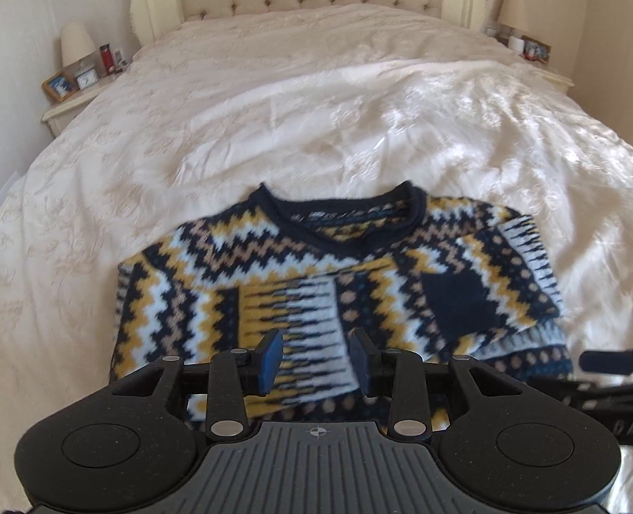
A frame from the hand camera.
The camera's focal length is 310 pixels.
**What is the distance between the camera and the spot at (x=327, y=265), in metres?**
Approximately 0.297 metres.

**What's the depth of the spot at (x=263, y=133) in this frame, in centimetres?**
It's about 44.7 centimetres away.

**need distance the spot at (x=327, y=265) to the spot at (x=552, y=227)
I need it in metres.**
The distance is about 0.306 metres.

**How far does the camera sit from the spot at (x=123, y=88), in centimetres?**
It's about 69.6 centimetres away.

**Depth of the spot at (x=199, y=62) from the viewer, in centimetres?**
Close to 76.7 centimetres.

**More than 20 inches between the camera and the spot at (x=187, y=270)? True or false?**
False

